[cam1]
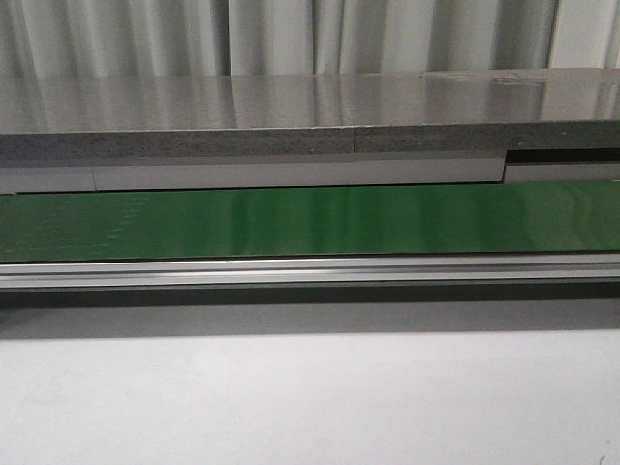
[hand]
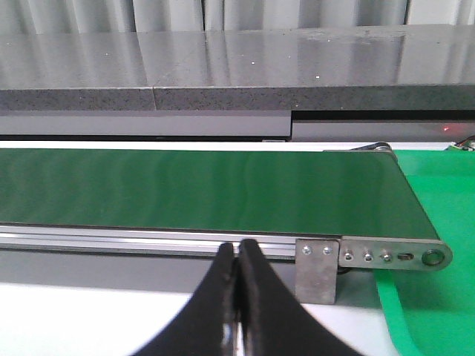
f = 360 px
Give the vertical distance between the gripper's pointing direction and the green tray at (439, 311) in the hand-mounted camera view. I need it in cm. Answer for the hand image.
down by 14.4 cm
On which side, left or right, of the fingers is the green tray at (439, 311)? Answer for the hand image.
right
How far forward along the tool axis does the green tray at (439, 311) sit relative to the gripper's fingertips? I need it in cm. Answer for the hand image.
~14.5 cm
